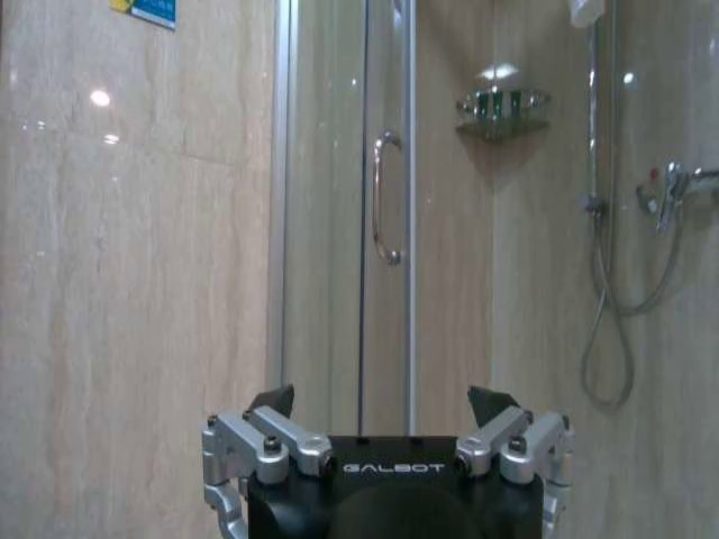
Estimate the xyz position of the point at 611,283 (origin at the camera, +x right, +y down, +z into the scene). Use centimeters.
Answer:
(72.1, 1.9, 106.1)

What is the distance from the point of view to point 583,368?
111.0 cm

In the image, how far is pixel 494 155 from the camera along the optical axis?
140.4 cm

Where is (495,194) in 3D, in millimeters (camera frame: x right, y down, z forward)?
(509, -229, 1405)

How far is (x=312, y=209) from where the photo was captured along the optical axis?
39.04 inches

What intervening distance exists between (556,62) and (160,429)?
4.609ft

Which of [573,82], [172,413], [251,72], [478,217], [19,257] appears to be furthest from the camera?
[478,217]

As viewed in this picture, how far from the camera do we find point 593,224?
3.548 ft

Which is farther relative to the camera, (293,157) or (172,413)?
(293,157)

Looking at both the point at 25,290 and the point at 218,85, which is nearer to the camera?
the point at 25,290

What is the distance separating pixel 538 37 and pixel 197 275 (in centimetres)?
125.0

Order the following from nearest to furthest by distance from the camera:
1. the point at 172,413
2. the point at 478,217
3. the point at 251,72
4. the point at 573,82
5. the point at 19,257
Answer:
the point at 19,257 < the point at 172,413 < the point at 251,72 < the point at 573,82 < the point at 478,217

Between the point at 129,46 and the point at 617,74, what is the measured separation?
1.263 metres

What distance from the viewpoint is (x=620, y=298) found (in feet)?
3.416

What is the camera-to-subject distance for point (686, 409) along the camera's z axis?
91.3 cm

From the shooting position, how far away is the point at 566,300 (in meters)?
1.162

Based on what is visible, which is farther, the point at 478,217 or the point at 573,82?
the point at 478,217

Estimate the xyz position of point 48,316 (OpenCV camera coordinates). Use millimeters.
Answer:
(-605, 60, 708)

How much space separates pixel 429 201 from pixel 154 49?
83.4 cm

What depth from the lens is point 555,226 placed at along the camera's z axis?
3.952 ft

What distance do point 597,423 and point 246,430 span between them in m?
1.208

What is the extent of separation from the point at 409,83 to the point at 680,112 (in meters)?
0.832

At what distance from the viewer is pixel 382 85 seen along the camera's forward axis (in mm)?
626
